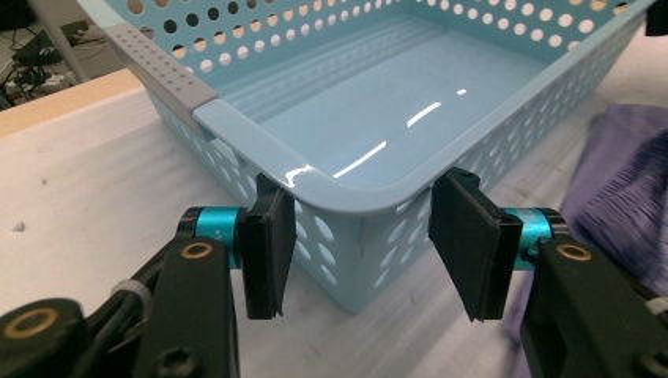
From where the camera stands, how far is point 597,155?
204 mm

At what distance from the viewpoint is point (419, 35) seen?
32.0 cm

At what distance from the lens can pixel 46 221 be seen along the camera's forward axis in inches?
6.94

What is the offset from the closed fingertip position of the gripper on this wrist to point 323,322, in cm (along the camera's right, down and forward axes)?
(-1.4, 4.8, 2.8)

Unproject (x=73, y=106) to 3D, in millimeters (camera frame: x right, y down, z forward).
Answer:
(-194, -62, 252)

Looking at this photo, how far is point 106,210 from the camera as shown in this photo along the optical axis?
18.2cm

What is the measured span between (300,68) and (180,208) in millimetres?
154

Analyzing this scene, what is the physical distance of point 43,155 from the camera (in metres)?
0.21

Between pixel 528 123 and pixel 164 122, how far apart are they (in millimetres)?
220

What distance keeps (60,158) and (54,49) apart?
1847 mm

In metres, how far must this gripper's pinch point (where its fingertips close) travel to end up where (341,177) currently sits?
0.09

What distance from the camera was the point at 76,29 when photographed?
1.78m

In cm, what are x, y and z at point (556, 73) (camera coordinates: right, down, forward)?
(9.0, -4.7, 13.7)

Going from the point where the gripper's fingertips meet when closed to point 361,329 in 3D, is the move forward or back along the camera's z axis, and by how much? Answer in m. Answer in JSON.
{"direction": "forward", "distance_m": 0.027}

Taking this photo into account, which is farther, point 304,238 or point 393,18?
point 393,18

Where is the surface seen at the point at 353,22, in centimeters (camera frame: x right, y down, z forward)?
(1.8, -15.4, 31.6)

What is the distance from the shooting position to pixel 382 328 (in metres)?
0.14

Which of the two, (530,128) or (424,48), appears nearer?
(530,128)

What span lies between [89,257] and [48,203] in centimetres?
5.1

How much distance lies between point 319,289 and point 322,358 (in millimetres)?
29

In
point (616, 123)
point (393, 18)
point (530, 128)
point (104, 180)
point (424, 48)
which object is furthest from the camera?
point (393, 18)

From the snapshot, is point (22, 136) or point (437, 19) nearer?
point (22, 136)

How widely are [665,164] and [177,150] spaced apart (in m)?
0.28

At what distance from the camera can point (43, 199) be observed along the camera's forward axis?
0.19 m

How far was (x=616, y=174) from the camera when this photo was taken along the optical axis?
0.19 metres

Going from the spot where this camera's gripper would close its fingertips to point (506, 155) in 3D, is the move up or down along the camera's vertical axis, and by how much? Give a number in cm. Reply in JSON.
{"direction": "up", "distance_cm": 2.4}

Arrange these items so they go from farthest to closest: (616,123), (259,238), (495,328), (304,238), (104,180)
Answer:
(616,123)
(104,180)
(495,328)
(304,238)
(259,238)
